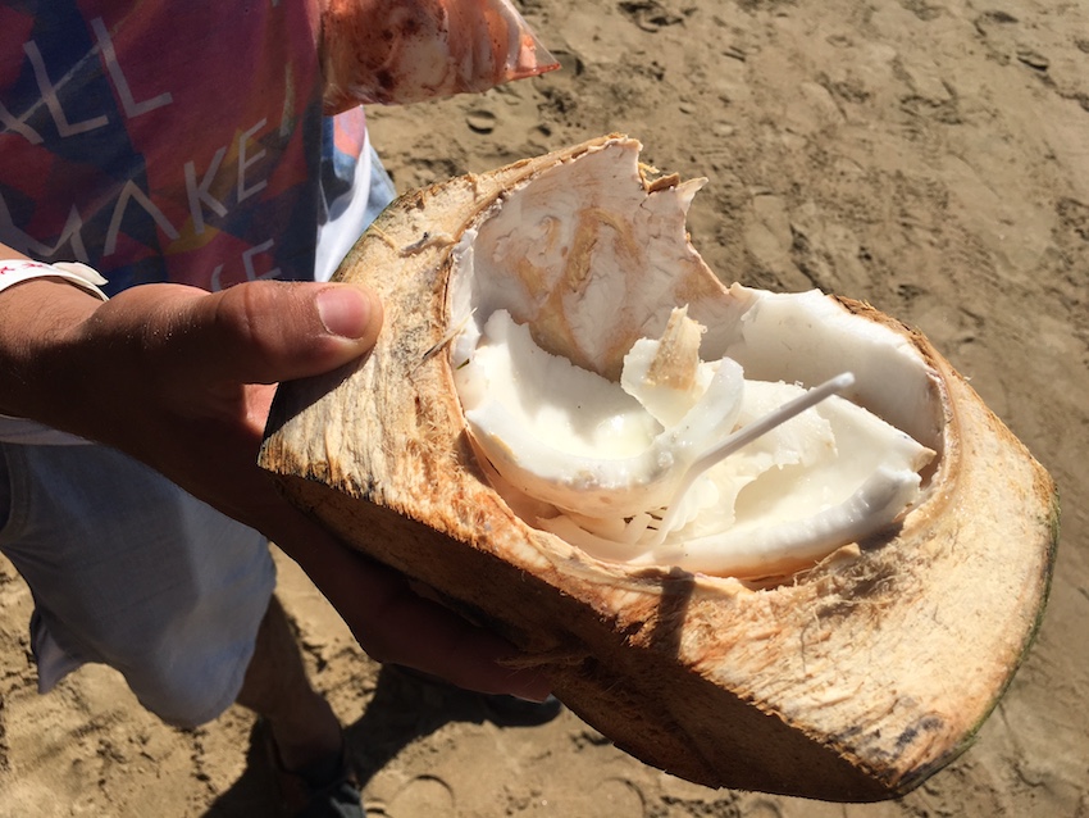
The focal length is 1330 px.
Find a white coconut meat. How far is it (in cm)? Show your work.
Position in the image: (673, 389)
Edge pixels: (454, 269), (903, 512)
Apparent size = √((903 - 454)² + (512 - 269)²) = 511 px
Real size ≈ 13.6 cm
Depth = focal length · real size / apparent size = 1330 · 13.6 / 511 = 35.4 cm
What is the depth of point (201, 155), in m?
0.41
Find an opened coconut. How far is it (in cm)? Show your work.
Position in the image: (678, 482)
Edge pixels: (345, 277), (1005, 681)
Apparent size = √((1005 - 345)² + (681 - 277)²) = 774 px
Real size ≈ 19.5 cm
Depth = focal length · real size / apparent size = 1330 · 19.5 / 774 = 33.5 cm
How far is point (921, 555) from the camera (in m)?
0.33
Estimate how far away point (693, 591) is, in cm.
31.5
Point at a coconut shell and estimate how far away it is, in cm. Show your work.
Position in the image: (670, 631)
Edge pixels: (286, 387), (997, 695)
Apparent size = √((997 - 286)² + (695 - 387)²) = 775 px
Real size ≈ 18.9 cm
Depth = focal length · real size / apparent size = 1330 · 18.9 / 775 = 32.4 cm
